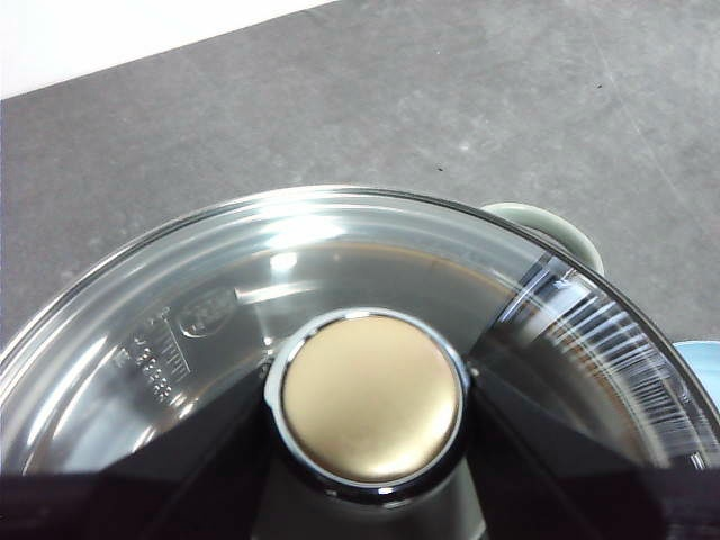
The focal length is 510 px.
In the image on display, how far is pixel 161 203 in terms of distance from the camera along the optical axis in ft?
1.301

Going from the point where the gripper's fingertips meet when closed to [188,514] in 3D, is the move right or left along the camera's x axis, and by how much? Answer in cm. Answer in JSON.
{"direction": "left", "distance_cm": 2.7}

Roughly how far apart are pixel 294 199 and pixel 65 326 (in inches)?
3.25

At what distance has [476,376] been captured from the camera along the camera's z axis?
0.380 feet

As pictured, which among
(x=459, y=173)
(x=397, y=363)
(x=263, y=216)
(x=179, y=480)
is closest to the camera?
(x=179, y=480)

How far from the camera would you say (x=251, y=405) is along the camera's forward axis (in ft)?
0.338

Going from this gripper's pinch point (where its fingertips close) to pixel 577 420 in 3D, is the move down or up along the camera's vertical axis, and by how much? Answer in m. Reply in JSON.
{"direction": "down", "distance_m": 0.019}

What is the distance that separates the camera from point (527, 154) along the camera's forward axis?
456mm

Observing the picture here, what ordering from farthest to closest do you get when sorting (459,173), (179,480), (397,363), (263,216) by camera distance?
(459,173), (263,216), (397,363), (179,480)

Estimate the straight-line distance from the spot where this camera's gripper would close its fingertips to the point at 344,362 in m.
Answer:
0.030

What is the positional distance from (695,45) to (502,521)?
2.214ft

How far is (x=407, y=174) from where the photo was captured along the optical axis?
432 mm

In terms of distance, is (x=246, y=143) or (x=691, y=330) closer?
(x=691, y=330)

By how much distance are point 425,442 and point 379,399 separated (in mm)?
12

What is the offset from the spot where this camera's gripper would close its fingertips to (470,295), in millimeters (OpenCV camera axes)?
(35, -18, 43)

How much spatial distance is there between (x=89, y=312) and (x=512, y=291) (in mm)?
136

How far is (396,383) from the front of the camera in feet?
0.332

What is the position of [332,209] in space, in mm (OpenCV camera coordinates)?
(-13, -22, 184)

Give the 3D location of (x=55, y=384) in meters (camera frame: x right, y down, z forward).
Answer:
(-0.094, 0.034, 0.155)

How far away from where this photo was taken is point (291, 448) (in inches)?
3.71

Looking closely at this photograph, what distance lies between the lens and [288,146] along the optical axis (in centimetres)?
44.4

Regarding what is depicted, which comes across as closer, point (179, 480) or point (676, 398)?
point (179, 480)

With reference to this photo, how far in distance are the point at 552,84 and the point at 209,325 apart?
1.546 ft

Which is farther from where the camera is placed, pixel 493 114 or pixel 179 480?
pixel 493 114

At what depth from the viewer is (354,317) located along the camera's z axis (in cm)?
11.0

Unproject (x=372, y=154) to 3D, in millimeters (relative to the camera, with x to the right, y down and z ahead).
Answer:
(4, -101, 445)

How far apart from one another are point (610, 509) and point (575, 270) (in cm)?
11.6
